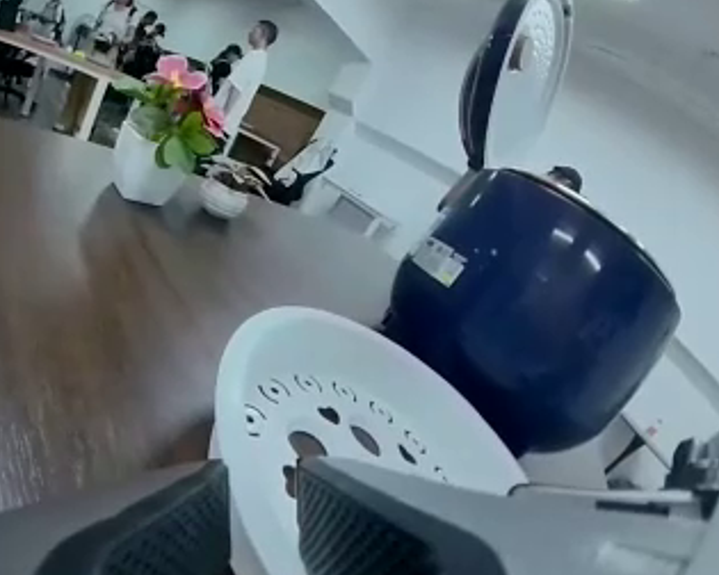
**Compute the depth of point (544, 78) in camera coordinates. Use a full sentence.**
The depth of point (544, 78) is 17.3 inches.

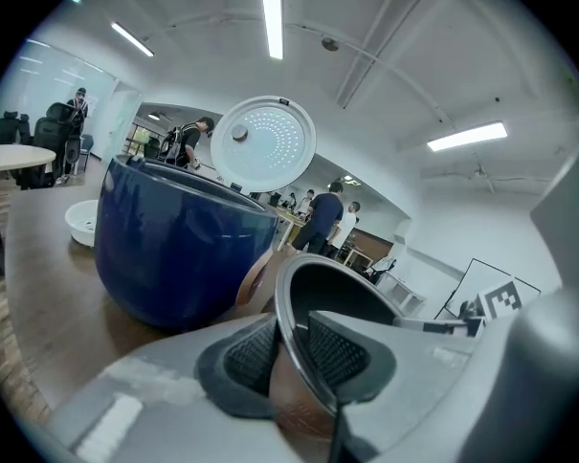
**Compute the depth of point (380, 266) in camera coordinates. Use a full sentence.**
The depth of point (380, 266) is 109.8 inches.

